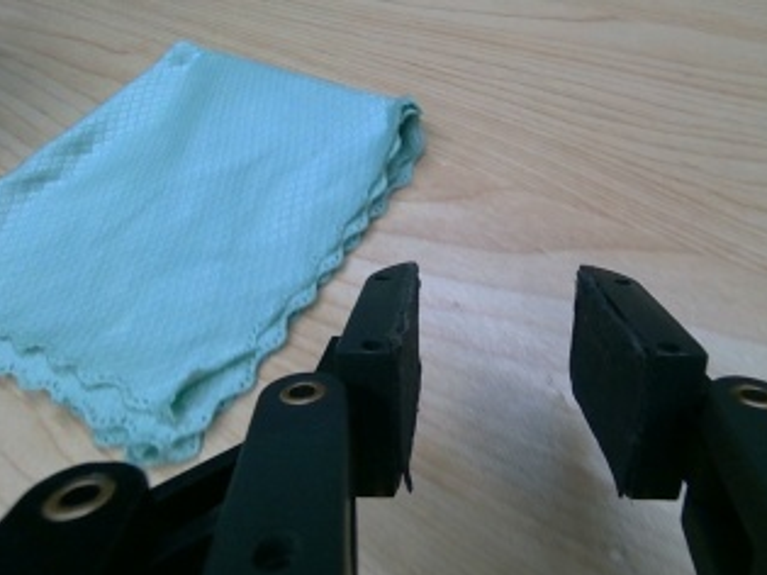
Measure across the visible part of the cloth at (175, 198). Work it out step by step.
Actual size ≈ 13.7 cm
Endpoints: (30, 389), (275, 68)
Size in the image = sqrt((275 - 30)^2 + (389 - 68)^2) = 404 px
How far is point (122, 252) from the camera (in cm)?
16.5
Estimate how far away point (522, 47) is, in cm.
19.9
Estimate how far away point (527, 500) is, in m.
0.11
